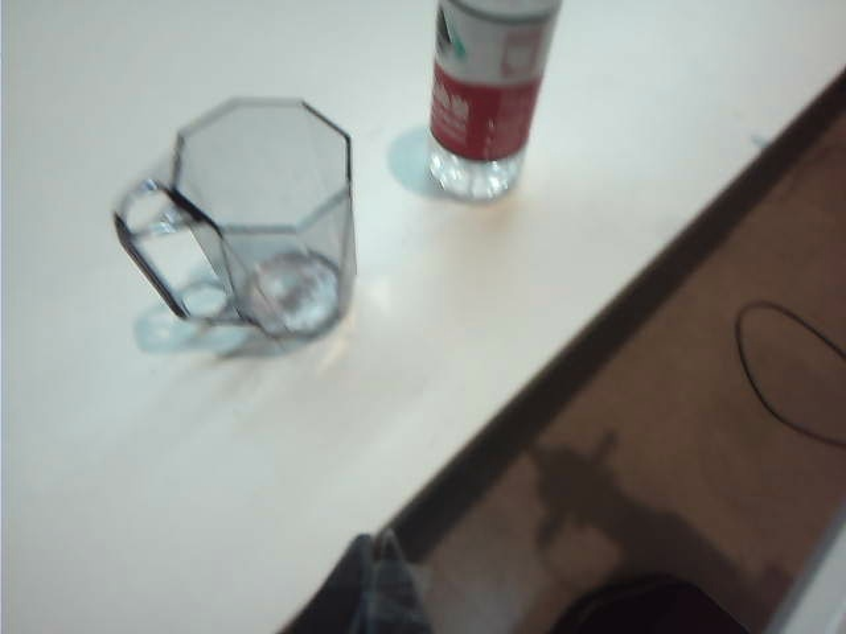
To grasp the bottle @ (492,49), the jaws have to slide right.
In the wrist camera image, pointing straight at the bottle requires the gripper to move up.
The camera sees the bottle at a depth of 0.308 metres.
